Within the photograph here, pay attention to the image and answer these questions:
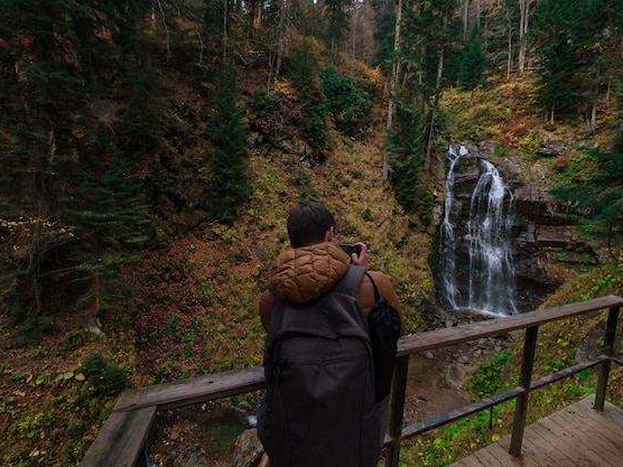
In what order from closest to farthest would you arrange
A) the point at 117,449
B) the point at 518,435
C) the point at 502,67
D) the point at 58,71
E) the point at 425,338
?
1. the point at 117,449
2. the point at 425,338
3. the point at 518,435
4. the point at 58,71
5. the point at 502,67

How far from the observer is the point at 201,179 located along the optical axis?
11.2 m

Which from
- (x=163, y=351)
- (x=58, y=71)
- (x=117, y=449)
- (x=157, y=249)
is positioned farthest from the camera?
(x=157, y=249)

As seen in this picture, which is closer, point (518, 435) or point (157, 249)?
point (518, 435)

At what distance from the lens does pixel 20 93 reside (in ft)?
19.5

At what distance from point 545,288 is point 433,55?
44.7 feet

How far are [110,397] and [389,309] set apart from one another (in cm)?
667

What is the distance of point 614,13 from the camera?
13.4 meters

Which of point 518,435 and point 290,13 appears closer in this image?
point 518,435

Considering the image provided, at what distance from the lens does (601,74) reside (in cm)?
1541

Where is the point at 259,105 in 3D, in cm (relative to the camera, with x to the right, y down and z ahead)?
(-232, -573, 1409)

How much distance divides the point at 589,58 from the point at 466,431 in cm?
2028

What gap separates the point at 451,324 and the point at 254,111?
12.2 metres

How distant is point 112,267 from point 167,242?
125 inches

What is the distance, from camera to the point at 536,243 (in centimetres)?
1315

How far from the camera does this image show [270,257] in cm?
1101

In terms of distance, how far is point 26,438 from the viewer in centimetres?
500

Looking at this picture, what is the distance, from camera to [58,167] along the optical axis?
6.24m

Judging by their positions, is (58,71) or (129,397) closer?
(129,397)

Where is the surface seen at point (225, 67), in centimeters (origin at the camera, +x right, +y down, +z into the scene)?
(-343, -667, 1268)

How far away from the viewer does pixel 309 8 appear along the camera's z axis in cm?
2264

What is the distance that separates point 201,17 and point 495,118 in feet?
56.7

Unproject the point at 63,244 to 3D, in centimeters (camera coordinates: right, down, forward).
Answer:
(-501, 23, 647)
